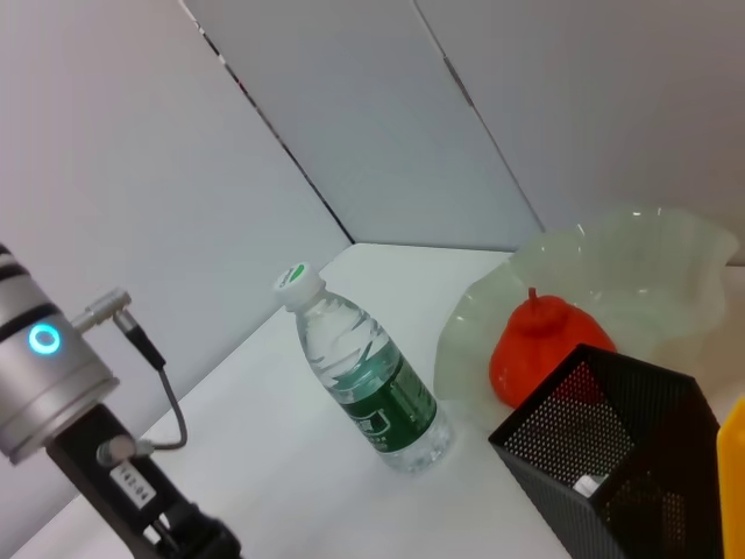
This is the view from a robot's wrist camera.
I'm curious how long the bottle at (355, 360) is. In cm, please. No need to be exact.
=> About 18 cm, I think.
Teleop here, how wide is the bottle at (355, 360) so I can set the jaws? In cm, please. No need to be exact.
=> That'd be about 6 cm.
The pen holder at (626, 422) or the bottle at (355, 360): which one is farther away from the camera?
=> Farther: the bottle
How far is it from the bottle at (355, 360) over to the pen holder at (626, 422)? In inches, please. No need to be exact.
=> Around 7 in.
